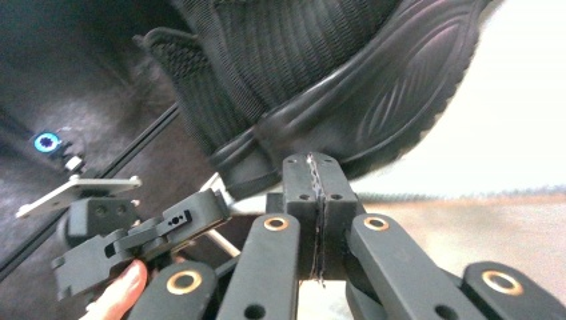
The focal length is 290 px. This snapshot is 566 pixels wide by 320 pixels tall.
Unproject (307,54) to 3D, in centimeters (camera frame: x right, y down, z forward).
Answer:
(1.1, -4.6, 12.5)

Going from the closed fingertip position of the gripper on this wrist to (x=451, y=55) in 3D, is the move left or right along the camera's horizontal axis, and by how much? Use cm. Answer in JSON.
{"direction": "right", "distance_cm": 5.4}

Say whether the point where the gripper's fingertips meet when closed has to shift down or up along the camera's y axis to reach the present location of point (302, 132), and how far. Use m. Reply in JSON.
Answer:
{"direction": "up", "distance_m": 0.021}

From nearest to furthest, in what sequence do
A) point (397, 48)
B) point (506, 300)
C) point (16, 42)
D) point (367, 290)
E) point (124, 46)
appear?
point (506, 300), point (367, 290), point (397, 48), point (16, 42), point (124, 46)

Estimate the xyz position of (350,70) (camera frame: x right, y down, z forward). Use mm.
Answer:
(27, -36, 114)

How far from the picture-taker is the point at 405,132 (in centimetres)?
12.1

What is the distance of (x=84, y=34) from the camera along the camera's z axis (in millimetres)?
1014

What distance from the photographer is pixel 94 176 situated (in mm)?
1008

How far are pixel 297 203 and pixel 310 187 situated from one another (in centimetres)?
1.1

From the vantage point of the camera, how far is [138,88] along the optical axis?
112.3 centimetres

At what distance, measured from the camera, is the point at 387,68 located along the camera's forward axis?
0.369ft

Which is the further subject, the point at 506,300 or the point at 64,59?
the point at 64,59

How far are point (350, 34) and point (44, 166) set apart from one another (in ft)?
3.75

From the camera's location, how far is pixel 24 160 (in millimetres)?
912

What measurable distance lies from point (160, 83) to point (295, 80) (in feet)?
3.91

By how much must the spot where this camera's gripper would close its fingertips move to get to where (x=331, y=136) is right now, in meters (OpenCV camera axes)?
(0.013, -0.019, 0.017)

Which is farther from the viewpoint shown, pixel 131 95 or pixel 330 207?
pixel 131 95

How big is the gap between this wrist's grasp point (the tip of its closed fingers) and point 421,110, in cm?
5.5

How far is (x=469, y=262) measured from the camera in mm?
260

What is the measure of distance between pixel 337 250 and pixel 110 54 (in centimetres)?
125.6

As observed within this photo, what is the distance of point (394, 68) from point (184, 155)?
1.20 meters

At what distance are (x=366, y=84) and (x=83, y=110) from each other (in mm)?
1161

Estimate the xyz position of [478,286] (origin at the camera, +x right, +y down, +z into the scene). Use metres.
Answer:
(0.036, 0.023, 0.053)

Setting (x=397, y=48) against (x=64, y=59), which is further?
(x=64, y=59)

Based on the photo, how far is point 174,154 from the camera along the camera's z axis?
3.924ft

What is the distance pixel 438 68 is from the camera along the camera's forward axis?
108mm

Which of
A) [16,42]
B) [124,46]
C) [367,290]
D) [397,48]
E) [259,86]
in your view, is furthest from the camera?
[124,46]
